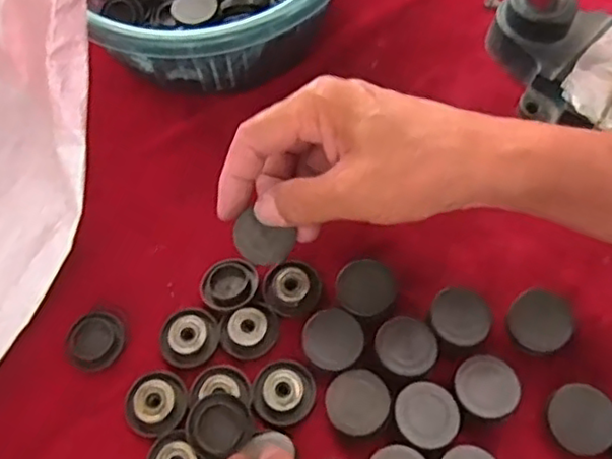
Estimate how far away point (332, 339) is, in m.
0.356
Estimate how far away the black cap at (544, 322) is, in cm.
36.1
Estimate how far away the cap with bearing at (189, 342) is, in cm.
36.9
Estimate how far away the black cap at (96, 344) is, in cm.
36.9
